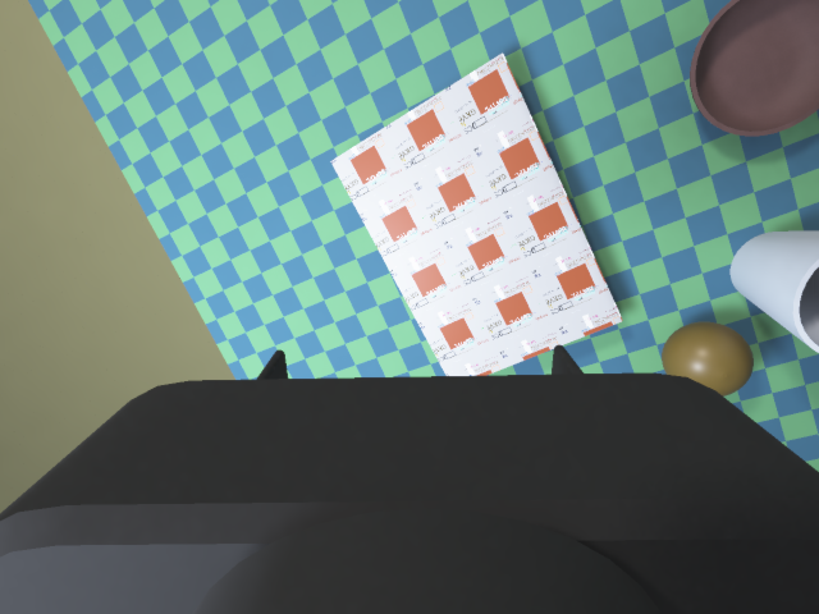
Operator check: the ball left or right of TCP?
right
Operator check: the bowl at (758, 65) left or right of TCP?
right
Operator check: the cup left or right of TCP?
right
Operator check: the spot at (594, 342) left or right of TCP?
right
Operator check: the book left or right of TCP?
right
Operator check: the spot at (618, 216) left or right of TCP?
right
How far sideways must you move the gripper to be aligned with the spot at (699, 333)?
20.4 cm right
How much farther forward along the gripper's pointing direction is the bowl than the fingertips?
19.2 cm
